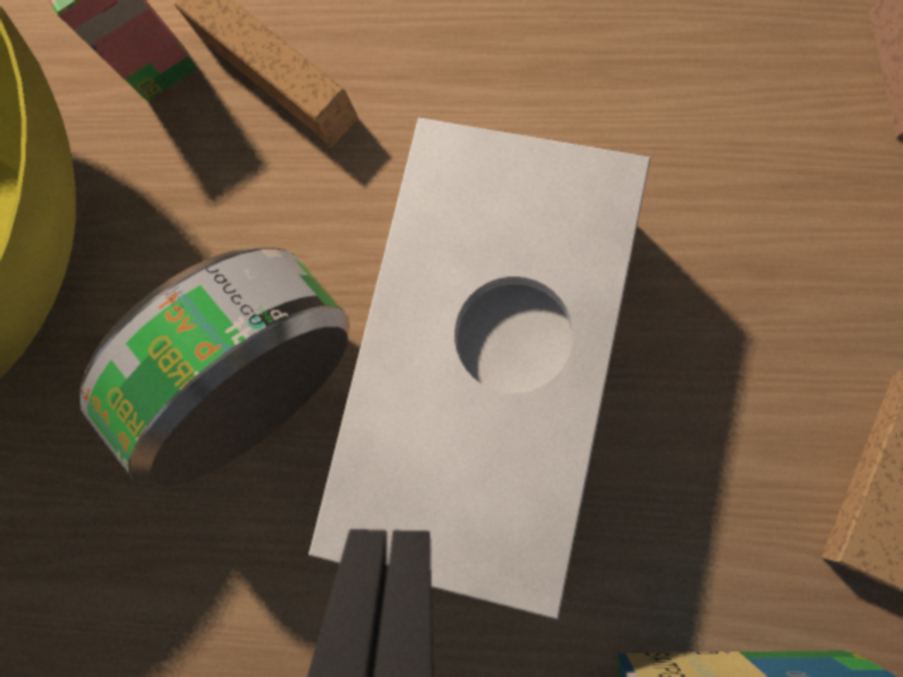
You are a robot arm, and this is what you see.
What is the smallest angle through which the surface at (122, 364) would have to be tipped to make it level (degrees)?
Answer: 16
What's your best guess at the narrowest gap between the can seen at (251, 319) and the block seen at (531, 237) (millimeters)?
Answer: 11
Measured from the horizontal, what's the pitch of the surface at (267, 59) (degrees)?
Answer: 0
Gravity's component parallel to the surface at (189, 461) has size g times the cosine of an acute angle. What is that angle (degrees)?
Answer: 0
